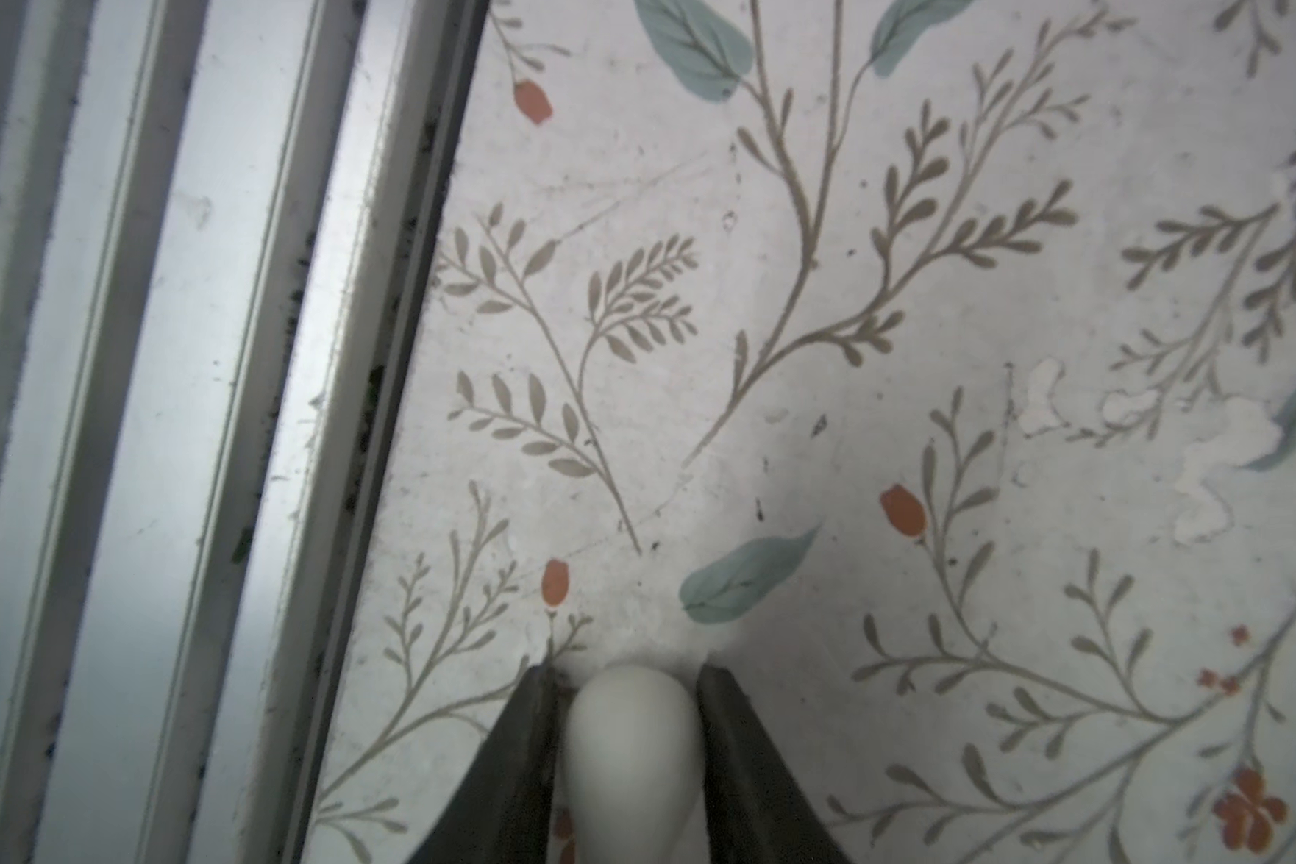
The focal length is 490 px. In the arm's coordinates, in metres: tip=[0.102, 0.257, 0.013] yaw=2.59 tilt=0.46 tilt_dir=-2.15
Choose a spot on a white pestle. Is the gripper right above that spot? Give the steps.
White pestle: at (631, 747)
Spot straight below the gripper: (623, 697)
Error right in the image ≈ 0.002 m
Error up in the image ≈ 0.001 m
Image right, in the arm's axes = (cos(yaw), sin(yaw)) = (cos(2.59), sin(2.59)) = (-0.852, 0.524)
Image up, in the arm's axes = (-sin(yaw), cos(yaw)) = (-0.524, -0.852)
Move = error right · image right + error up · image up = 0.002 · (-0.852, 0.524) + 0.001 · (-0.524, -0.852) = (-0.002, 0.000) m
Goal = tip + move = (0.102, 0.257) + (-0.002, 0.000) = (0.100, 0.257) m
Length of the move = √((-0.002)² + 0.000²) = 0.002 m
Lined up (within 0.02 m)? 0.002 < 0.02, so yes
